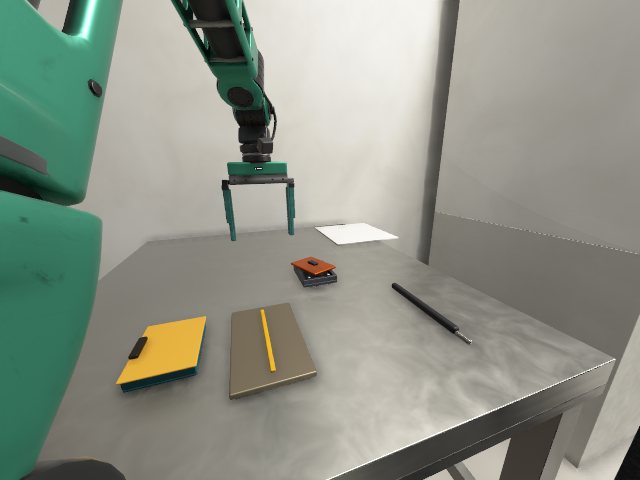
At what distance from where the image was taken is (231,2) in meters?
0.29

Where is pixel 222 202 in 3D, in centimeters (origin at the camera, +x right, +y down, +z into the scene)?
(-47.7, -18.3, 118.9)

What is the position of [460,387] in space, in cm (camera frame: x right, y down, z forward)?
(20.7, 21.8, 35.9)

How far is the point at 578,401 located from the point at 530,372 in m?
0.12

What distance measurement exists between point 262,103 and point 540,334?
0.71 m

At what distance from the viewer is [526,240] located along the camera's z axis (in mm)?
995

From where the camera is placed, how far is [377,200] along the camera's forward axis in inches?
57.37

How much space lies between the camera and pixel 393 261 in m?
0.84

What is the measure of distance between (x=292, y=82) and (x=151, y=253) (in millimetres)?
979

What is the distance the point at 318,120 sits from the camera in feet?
4.04

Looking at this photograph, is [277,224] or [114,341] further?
[277,224]

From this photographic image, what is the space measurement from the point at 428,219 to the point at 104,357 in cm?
165.5

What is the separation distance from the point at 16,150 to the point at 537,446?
76.2 cm

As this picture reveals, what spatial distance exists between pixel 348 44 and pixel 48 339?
1.50 m

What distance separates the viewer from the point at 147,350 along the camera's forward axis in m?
0.41

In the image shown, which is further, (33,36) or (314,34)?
(314,34)

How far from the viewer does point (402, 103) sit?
134.7 centimetres

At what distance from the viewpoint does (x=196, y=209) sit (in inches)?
45.71

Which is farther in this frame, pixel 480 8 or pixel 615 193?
pixel 480 8

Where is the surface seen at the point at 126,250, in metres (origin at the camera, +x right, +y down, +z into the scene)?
(-0.886, 0.048, 1.114)

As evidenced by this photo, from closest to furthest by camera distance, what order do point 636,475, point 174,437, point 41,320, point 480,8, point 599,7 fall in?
point 41,320, point 174,437, point 636,475, point 599,7, point 480,8

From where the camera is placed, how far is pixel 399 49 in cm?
126.4

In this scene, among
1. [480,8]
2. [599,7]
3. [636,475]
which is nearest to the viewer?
[636,475]
